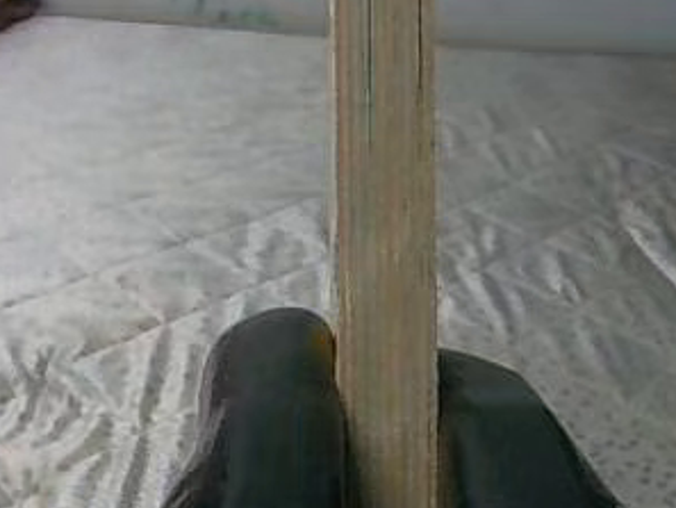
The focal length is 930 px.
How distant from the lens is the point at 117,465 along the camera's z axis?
0.582m

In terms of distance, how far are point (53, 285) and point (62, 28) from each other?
2.222 ft

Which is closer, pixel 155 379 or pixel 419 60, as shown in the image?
pixel 419 60

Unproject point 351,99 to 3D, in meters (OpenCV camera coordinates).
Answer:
(0.001, -0.014, 0.084)

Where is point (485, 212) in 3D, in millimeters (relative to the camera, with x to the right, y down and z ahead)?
(146, -39, 940)

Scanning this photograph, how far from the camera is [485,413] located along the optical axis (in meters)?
0.077

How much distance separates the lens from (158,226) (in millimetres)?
854

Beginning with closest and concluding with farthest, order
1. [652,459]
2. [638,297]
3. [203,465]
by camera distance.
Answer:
[203,465] → [652,459] → [638,297]

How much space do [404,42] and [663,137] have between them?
3.758 feet

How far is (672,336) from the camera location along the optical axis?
2.566 feet

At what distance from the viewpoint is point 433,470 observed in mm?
75

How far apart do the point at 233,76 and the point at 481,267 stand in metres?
0.513

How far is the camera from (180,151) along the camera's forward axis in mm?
1002

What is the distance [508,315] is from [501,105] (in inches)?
19.16

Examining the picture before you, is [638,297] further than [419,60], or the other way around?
[638,297]

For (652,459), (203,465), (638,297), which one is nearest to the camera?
(203,465)

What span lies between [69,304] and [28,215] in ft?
0.507

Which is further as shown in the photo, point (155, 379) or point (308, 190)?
point (308, 190)

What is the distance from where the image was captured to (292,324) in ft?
0.295

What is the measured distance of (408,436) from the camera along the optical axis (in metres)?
0.076

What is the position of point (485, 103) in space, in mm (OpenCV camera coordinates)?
(187, -190, 1206)

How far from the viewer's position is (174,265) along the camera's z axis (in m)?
0.801

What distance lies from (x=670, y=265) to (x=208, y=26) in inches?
31.34
